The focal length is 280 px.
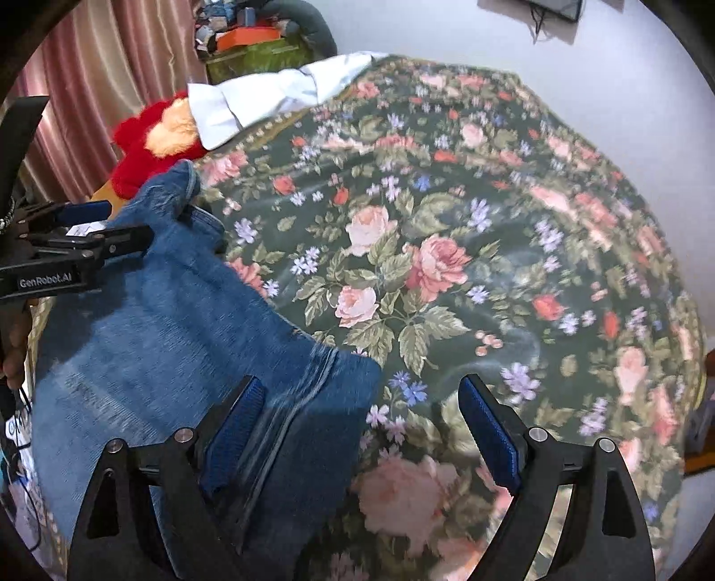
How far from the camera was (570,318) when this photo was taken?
15.7 centimetres

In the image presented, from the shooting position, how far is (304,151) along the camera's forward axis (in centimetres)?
27.9

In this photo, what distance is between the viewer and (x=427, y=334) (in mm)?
181

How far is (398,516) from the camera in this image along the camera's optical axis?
116 millimetres

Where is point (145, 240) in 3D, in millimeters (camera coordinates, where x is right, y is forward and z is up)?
(-146, 140, 41)

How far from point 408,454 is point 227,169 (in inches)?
12.69

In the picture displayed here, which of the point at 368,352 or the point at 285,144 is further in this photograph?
the point at 285,144

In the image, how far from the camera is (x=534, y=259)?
0.179 metres

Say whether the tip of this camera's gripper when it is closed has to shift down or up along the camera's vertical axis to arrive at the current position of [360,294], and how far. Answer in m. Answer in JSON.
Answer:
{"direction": "up", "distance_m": 0.042}

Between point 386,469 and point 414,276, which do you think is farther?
point 414,276

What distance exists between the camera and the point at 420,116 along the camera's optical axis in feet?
1.109

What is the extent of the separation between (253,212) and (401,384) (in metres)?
0.208

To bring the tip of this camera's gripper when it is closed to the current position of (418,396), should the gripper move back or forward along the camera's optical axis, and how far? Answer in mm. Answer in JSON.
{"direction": "forward", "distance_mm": 34}

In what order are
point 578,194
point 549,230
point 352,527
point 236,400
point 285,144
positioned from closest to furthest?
point 236,400 → point 352,527 → point 549,230 → point 578,194 → point 285,144

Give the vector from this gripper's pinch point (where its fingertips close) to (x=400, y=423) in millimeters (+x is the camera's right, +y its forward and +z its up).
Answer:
(23, 27, -39)

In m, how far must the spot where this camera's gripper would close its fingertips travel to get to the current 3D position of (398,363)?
0.054

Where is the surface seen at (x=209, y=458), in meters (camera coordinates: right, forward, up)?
(-0.045, 0.063, -0.046)

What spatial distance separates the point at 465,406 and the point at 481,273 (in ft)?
0.380

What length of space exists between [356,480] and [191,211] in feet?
0.768

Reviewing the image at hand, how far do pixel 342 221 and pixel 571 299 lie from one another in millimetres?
203

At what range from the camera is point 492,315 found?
0.570 ft

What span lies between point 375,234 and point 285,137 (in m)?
0.222

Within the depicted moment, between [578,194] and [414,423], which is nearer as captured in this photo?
[414,423]

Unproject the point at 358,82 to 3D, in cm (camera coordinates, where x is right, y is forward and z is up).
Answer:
(-0.5, 36.6, 38.3)

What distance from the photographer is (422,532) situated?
0.107 metres

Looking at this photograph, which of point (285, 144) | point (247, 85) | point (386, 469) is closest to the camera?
point (386, 469)

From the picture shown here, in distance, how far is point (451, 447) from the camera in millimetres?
142
